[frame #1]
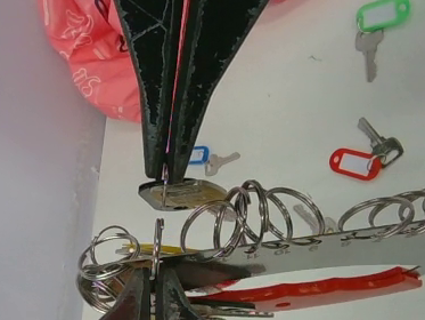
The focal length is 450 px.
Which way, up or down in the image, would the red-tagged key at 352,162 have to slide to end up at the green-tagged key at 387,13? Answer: up
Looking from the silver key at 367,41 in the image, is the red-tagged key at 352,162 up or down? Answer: down
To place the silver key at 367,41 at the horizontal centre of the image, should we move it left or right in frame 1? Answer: left
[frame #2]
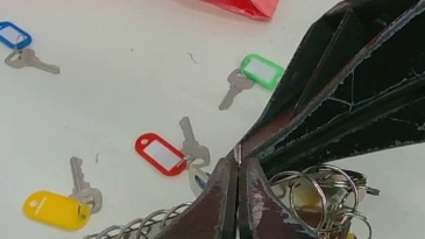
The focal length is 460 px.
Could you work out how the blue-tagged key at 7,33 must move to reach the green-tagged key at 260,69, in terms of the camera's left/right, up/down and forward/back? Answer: 242 mm right, 36 mm down and 15 mm back
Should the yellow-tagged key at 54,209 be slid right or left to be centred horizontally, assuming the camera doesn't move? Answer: right
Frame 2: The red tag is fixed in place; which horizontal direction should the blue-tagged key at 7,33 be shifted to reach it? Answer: right
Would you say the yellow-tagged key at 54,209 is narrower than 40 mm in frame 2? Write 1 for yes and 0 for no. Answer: 1
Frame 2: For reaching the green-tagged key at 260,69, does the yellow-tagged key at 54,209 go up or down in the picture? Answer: up
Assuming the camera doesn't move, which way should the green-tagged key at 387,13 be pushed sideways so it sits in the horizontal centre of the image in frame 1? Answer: left
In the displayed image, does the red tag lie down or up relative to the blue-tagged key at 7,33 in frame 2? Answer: down
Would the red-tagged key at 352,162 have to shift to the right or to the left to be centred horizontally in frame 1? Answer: left
